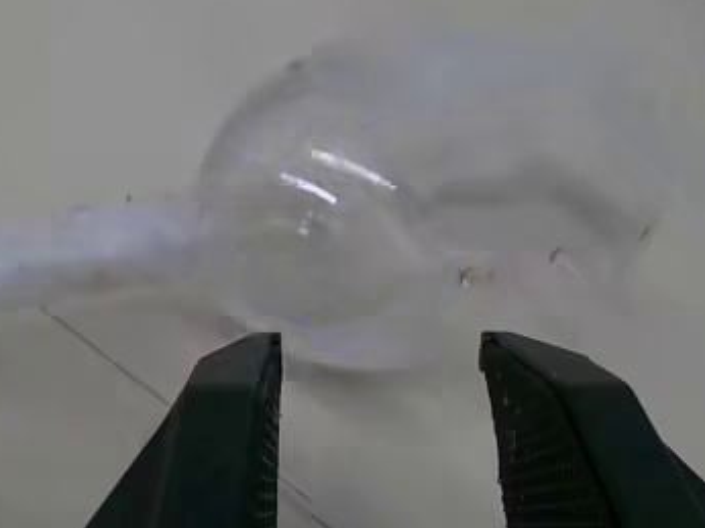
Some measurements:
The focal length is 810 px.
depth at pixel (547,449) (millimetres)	77
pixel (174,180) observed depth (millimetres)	193
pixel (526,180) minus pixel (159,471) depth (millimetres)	184
